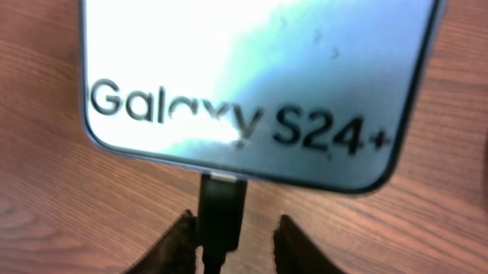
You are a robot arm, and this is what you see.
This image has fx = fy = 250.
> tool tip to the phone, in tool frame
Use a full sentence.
In gripper coordinates, the offset from the fingertips to the phone is 0.1 cm right, 5.8 cm up and 2.1 cm back.
